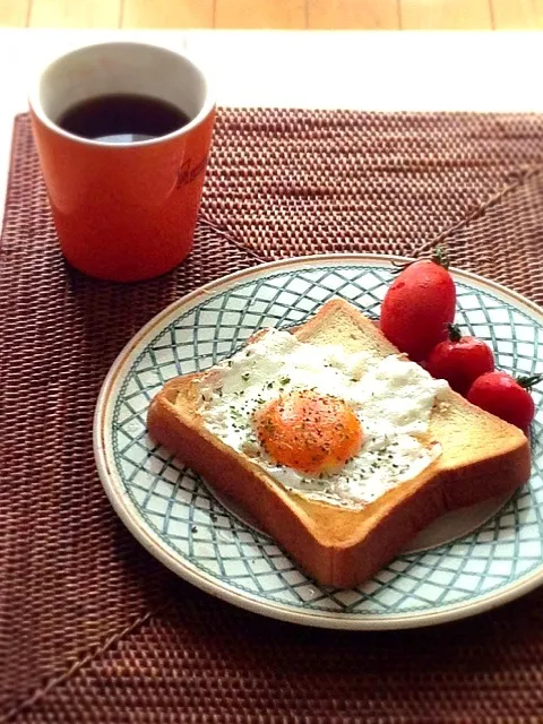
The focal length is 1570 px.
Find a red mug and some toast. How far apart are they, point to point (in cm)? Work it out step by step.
Red mug: pixel (122, 178), depth ≈ 67.8 cm
Toast: pixel (379, 520), depth ≈ 59.9 cm
Offset across the image ≈ 17.5 cm
Depth offset = 67.8 − 59.9 = 7.9 cm
Total distance = √(offset across the image² + depth offset²) = √(17.5² + 7.9²) = 19.2 cm
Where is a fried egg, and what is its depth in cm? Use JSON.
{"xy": [322, 416], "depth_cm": 62.3}
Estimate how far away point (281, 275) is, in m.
0.709
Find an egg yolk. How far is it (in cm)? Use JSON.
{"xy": [309, 431], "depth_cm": 61.8}
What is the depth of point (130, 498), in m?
0.615
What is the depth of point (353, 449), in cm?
62.2
